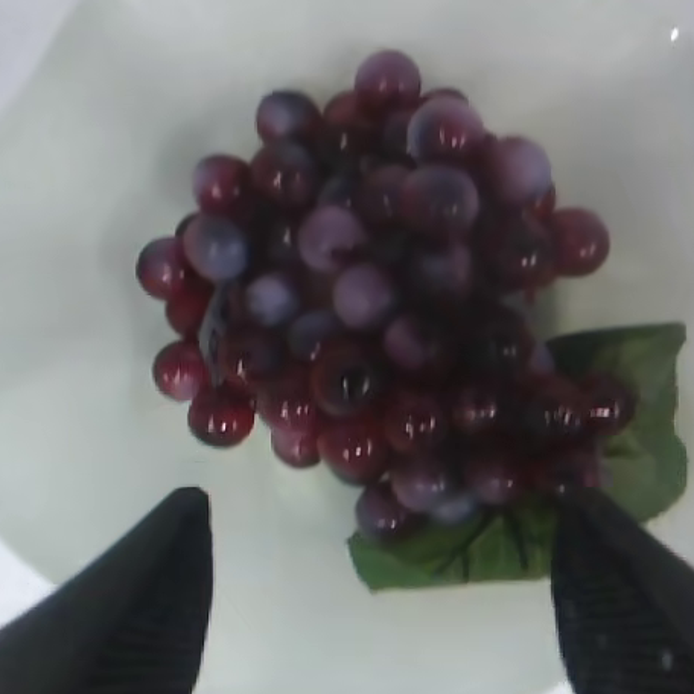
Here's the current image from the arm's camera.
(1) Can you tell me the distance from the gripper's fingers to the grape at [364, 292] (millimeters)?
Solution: 76 millimetres
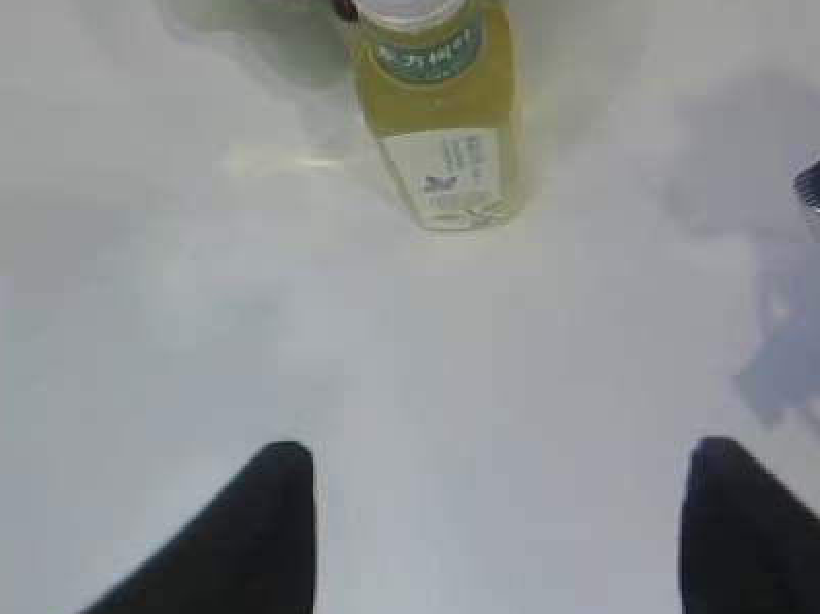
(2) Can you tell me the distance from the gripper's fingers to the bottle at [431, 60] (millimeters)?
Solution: 241 millimetres
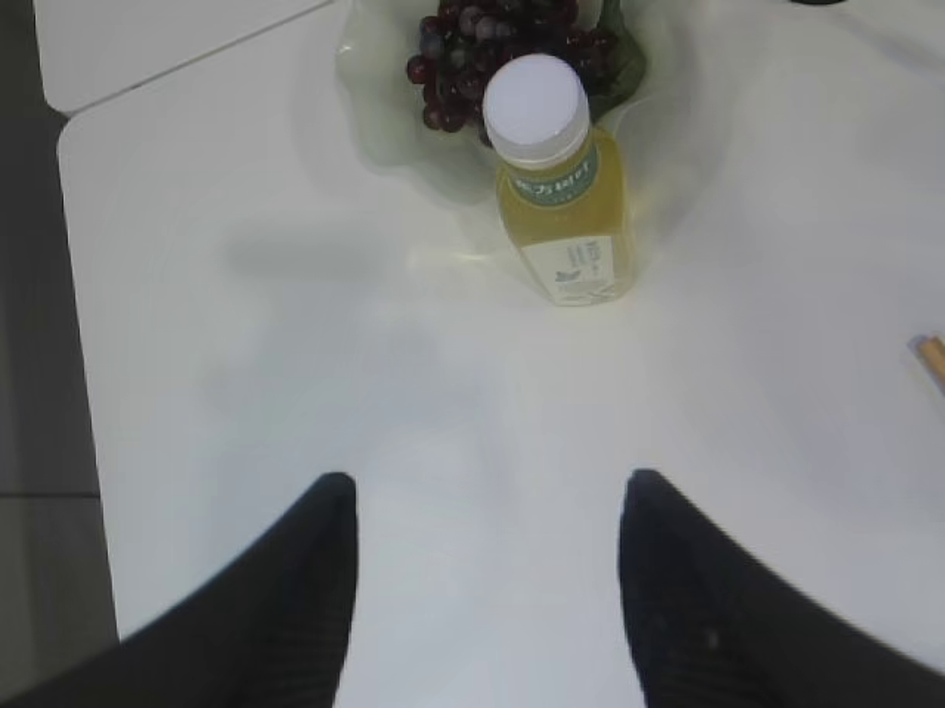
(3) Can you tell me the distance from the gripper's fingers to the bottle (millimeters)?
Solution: 217 millimetres
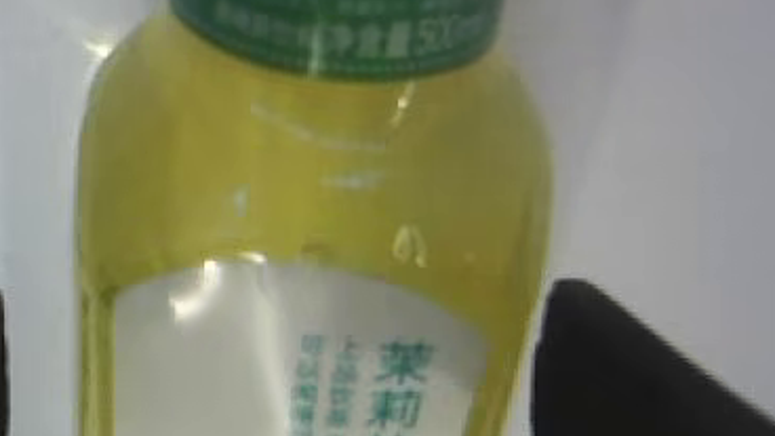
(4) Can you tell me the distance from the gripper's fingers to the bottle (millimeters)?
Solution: 25 millimetres
